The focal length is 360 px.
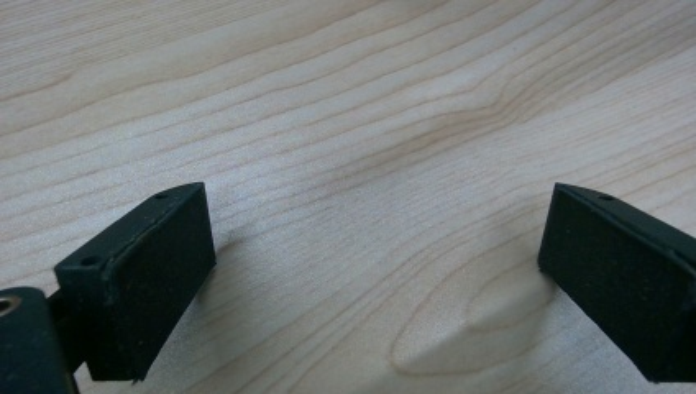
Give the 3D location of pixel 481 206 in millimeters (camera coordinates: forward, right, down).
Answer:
(104, 39, 3)

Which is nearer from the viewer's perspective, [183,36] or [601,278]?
[601,278]

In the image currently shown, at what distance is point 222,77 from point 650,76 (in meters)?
0.151

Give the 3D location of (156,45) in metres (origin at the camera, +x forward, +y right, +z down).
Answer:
(0.129, -0.070, -0.056)

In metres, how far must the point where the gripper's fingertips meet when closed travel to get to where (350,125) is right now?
0.027

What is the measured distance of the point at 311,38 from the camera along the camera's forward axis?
131mm

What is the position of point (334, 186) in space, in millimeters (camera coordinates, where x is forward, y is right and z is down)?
(106, -4, -3)

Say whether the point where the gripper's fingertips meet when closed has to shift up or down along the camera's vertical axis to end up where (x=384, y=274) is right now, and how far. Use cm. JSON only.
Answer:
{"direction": "down", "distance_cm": 1.9}

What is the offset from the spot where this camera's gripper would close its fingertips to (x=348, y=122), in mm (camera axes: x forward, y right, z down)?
(4, -10, -26)

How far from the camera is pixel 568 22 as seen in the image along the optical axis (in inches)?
5.37

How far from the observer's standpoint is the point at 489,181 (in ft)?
0.352

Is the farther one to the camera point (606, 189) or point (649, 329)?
point (606, 189)

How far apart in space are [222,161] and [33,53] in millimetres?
87

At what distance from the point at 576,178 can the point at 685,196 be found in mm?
32

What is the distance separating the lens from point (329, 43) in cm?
13.0

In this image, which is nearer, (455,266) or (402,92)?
(455,266)

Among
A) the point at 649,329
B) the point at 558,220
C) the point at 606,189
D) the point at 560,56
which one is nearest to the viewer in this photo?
the point at 649,329

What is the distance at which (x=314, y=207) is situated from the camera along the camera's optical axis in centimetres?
10.3

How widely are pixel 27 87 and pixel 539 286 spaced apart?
173mm

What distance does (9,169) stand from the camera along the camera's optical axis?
0.107m

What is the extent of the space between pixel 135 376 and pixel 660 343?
0.087 metres

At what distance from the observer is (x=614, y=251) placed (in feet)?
0.217

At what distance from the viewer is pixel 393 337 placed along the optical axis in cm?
8.9

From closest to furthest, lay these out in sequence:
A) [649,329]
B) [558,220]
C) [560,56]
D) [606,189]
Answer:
[649,329] → [558,220] → [606,189] → [560,56]

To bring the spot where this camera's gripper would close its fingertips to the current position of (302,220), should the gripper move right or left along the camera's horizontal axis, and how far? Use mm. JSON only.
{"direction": "left", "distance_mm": 23}

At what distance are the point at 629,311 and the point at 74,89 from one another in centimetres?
16.5

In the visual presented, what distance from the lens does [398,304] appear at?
9.2 centimetres
